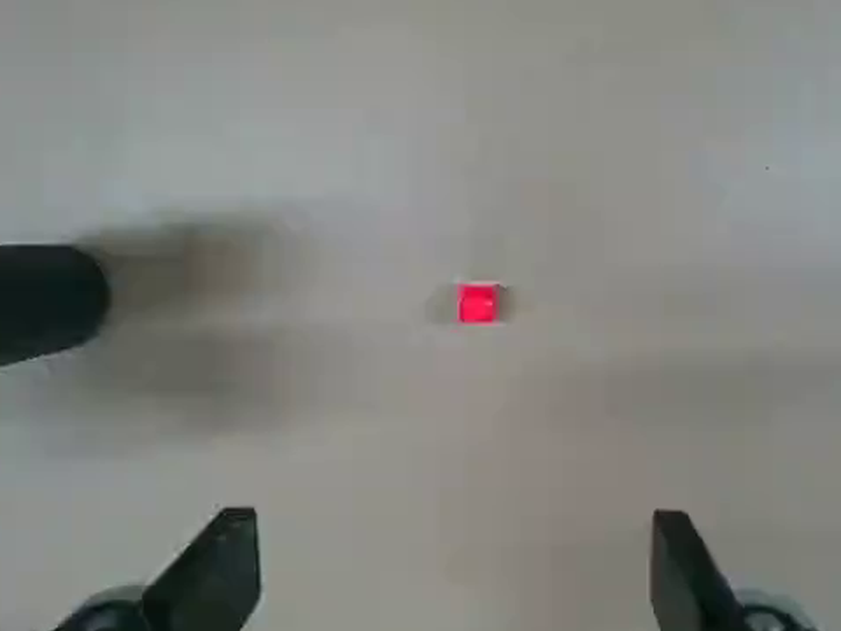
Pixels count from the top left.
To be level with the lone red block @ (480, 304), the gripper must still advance four hundred thirty-two millimetres.
